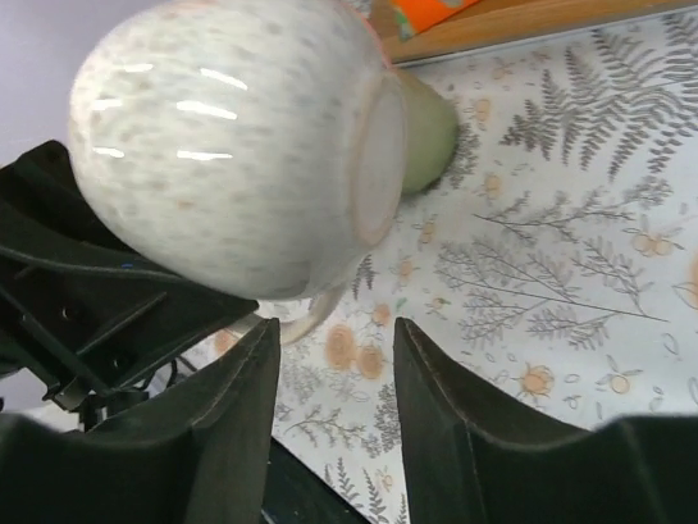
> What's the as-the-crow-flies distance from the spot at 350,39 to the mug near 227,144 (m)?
roughly 0.043 m
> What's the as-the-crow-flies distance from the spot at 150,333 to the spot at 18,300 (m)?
roughly 0.051 m
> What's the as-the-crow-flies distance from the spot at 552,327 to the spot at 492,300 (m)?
roughly 0.045 m
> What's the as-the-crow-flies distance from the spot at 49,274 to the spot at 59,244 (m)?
roughly 0.018 m
